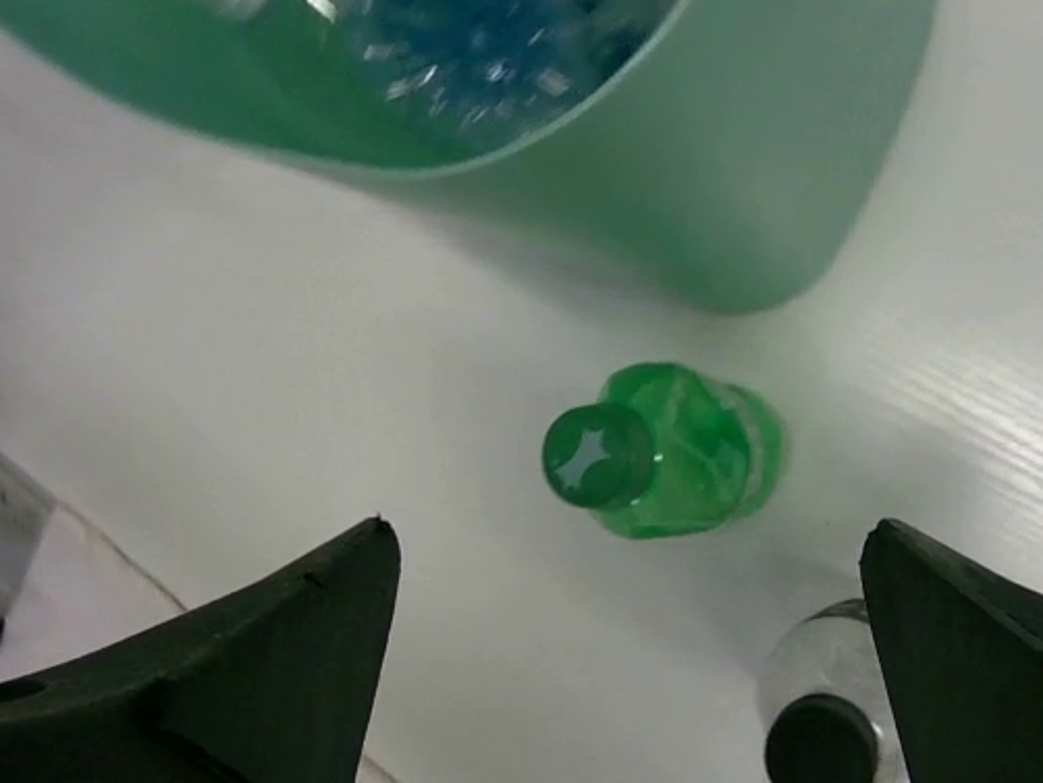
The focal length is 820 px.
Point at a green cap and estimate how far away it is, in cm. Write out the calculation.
Location: (599, 445)
Edge pixels: (543, 455), (653, 455)
Span in pixels = 653 − 543 = 110 px
Physical span ≈ 3.2 cm
Depth = focal length × physical span ÷ span in pixels = 820 × 3.2 ÷ 110 = 23.9 cm
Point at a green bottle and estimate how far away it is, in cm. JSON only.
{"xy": [678, 451], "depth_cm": 25.3}
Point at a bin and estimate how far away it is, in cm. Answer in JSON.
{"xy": [719, 169], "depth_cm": 18.4}
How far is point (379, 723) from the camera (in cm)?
43.6
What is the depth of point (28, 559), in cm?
52.0
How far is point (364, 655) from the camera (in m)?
0.13
